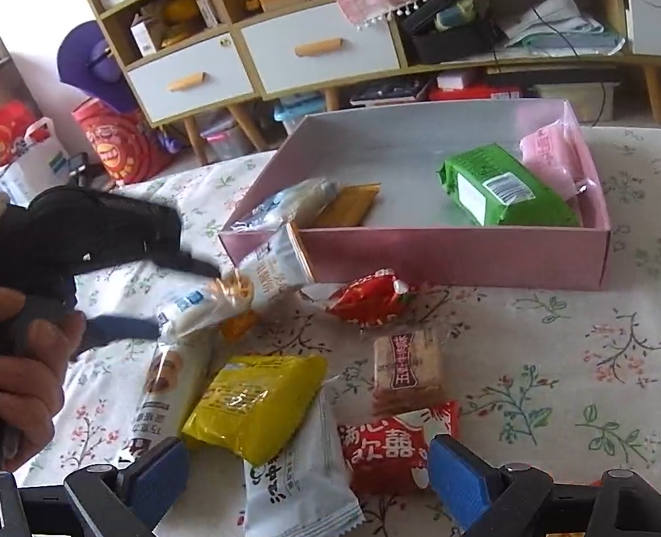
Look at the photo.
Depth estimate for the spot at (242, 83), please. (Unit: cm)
118.0cm.
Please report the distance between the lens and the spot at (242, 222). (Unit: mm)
327mm.
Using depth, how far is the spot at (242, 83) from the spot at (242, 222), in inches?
38.8in.
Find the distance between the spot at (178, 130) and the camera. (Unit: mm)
1395mm.
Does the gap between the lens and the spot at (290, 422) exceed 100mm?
Yes.
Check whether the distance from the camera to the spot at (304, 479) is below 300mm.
Yes.
